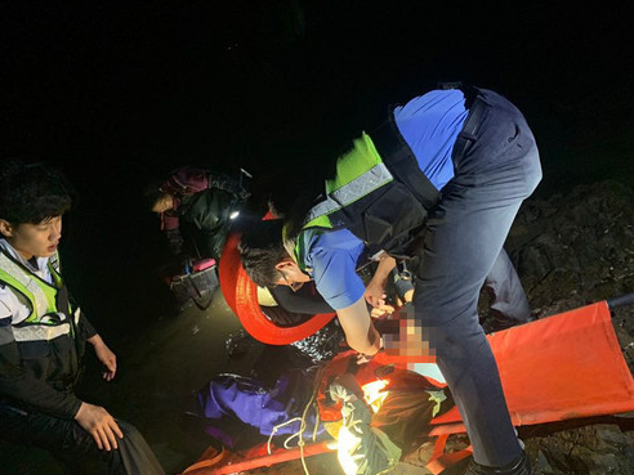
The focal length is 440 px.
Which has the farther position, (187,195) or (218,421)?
(187,195)

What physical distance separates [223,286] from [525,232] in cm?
295

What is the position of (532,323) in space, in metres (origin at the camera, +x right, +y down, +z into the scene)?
(1.32, 0.53, 2.73)

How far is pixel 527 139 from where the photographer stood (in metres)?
2.05

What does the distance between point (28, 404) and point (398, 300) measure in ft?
7.88

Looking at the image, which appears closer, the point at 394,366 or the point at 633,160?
the point at 394,366

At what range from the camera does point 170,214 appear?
4.91 m

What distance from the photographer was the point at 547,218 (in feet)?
13.6

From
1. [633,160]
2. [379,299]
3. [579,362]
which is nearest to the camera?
[579,362]

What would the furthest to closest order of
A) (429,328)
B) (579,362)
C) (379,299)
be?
1. (379,299)
2. (579,362)
3. (429,328)

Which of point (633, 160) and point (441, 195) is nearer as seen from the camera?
point (441, 195)

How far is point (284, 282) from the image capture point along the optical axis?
2.43 meters

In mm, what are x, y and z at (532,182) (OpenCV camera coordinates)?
(1001, -256, 2088)

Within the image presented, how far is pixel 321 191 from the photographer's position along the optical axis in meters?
2.08

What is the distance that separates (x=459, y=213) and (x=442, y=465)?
146 centimetres

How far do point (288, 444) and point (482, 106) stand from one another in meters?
2.41

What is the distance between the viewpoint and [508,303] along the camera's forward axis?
9.93 feet

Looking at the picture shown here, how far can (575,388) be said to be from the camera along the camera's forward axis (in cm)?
229

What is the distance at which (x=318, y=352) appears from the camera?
4.12 m

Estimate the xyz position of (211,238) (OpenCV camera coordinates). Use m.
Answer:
(-1.02, 0.01, 4.28)

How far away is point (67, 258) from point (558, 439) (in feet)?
25.3

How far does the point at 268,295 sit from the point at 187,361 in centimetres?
210

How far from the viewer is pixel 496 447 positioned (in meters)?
1.98
